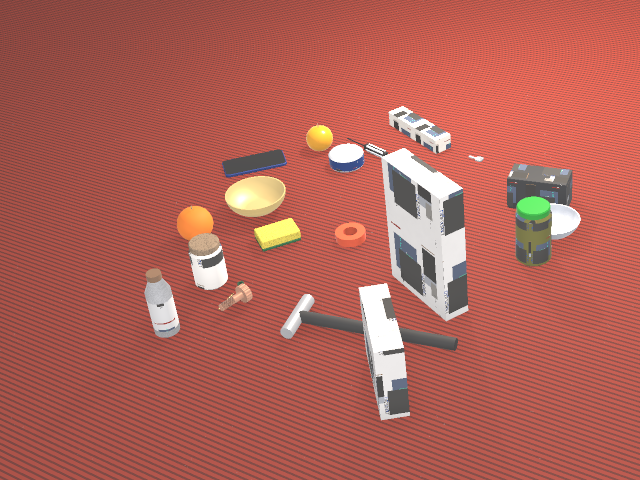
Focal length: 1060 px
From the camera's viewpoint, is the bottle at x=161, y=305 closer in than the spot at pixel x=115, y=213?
Yep.
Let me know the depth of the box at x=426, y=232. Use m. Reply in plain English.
Maybe 2.00 m.
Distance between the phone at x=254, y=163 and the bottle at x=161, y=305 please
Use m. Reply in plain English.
About 0.65 m, straight-line.
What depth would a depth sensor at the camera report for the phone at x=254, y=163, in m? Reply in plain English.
2.63 m.
